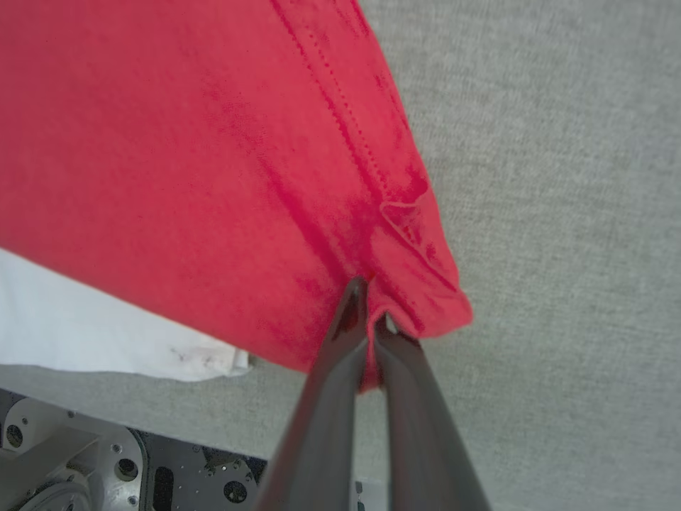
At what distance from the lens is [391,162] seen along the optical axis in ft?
0.351

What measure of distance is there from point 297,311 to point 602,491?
0.135m

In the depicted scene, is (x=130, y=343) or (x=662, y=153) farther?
(x=130, y=343)

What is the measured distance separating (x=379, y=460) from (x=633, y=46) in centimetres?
16.1

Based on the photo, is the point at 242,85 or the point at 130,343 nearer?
the point at 242,85

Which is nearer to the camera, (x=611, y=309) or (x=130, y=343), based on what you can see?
(x=611, y=309)

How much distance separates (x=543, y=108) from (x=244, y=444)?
0.545 ft

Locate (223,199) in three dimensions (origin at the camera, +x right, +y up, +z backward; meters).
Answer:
(-0.039, 0.019, -0.117)

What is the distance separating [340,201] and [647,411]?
13.2 centimetres

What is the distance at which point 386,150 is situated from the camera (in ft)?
0.350

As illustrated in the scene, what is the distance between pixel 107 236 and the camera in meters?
0.126

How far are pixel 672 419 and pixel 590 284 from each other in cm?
6.2

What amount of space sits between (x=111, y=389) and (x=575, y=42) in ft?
0.697

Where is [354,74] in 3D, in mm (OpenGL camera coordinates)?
(4, 54, -104)

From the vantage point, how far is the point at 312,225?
0.373 feet

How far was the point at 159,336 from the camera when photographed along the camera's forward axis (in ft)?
0.443

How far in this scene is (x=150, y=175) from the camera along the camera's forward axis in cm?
11.9

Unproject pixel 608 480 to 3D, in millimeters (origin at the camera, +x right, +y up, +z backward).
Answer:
(102, -86, -124)

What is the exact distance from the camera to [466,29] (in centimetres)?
10.2

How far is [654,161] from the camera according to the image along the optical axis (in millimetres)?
103

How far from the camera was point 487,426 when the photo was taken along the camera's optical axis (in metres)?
0.126
